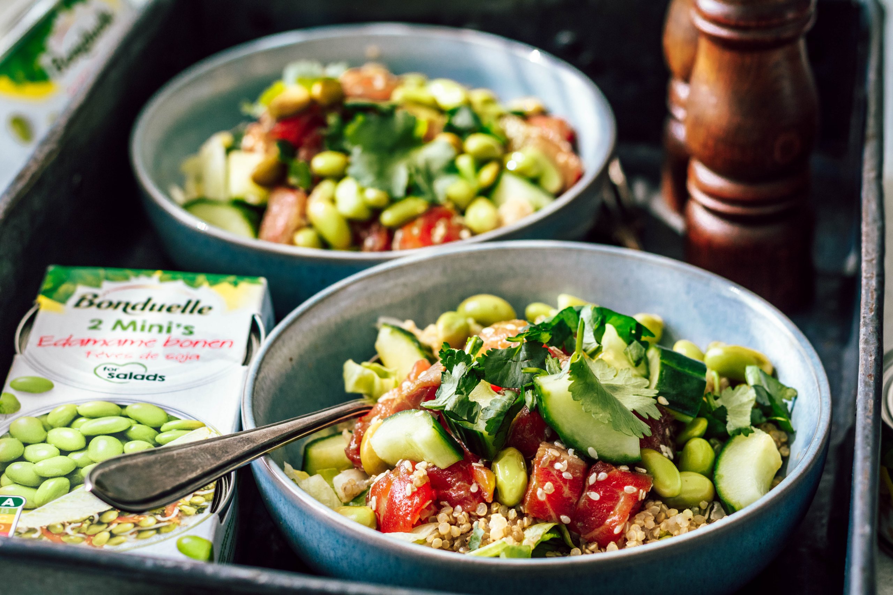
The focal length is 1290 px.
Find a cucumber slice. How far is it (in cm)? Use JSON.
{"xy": [581, 423], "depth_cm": 33.1}
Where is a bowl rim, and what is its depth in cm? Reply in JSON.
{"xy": [577, 561], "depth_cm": 29.8}
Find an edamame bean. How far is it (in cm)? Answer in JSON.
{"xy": [735, 360], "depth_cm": 36.7}
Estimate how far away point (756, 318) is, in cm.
37.6
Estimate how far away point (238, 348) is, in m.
0.38
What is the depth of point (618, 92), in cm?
54.7
